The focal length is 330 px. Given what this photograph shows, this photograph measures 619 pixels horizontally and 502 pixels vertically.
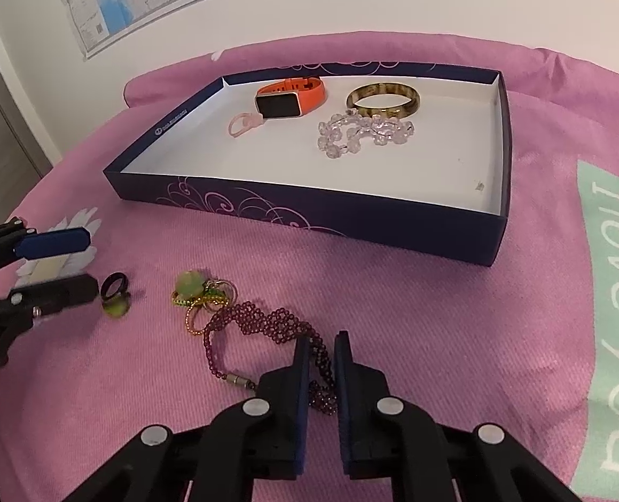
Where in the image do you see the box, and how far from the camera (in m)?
(318, 210), 0.160 m

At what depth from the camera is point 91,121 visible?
0.770m

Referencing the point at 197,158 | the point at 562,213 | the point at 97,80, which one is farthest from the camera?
the point at 97,80

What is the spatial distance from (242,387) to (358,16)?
0.382 m

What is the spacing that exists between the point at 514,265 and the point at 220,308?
14.3 centimetres

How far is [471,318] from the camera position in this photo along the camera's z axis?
0.122m

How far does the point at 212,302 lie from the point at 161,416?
61mm

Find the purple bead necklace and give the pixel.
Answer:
(264, 322)

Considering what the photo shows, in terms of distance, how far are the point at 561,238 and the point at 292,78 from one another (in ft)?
0.924

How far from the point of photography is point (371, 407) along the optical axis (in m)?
0.074

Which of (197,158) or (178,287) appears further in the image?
(197,158)

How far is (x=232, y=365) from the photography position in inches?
5.27

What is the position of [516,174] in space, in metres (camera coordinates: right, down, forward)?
(0.129, -0.049, 0.172)

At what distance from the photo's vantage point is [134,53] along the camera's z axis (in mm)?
493

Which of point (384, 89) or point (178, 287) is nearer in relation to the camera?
point (178, 287)

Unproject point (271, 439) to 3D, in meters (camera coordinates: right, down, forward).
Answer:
(-0.009, 0.042, 0.064)

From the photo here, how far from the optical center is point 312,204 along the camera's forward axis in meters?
0.158

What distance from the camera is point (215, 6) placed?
36.2 cm

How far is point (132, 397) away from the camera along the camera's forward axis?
13.1 centimetres
